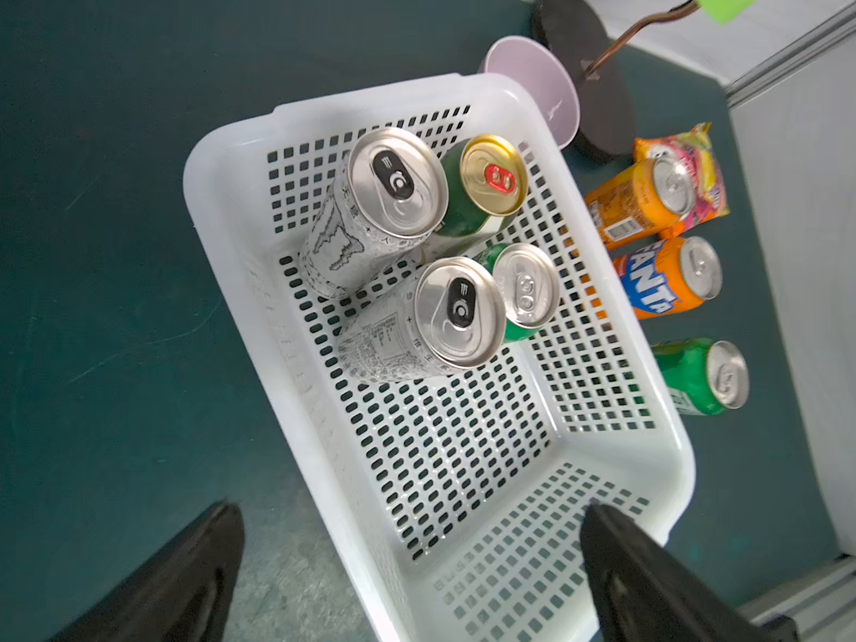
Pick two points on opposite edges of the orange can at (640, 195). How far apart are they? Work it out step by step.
True span ~ 5.9 cm
Edges: (627, 169), (658, 231)
Span in pixels = sqrt((658 - 627)**2 + (231 - 169)**2) = 69 px
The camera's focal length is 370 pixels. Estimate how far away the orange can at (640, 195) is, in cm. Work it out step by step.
Distance from the camera = focal length * true span / span in pixels = 370 * 5.9 / 69 = 31.6 cm
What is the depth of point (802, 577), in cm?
48.5
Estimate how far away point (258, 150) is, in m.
0.207
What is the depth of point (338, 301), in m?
0.301
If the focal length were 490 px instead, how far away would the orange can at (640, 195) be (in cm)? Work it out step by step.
Distance from the camera = focal length * true span / span in pixels = 490 * 5.9 / 69 = 41.9 cm
